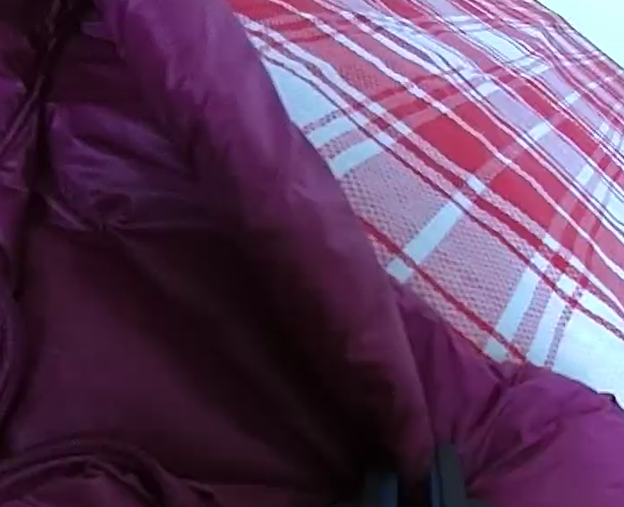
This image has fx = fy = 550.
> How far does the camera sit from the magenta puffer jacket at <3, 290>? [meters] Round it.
About 0.10 meters.
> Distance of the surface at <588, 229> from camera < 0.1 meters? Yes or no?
No.
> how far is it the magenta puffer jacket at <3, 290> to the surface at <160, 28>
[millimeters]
My estimate is 62 millimeters.
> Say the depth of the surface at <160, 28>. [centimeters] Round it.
It's about 11 centimeters away.
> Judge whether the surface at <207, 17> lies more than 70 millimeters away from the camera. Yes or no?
Yes.
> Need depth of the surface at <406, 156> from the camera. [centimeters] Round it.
Depth: 22 centimeters.
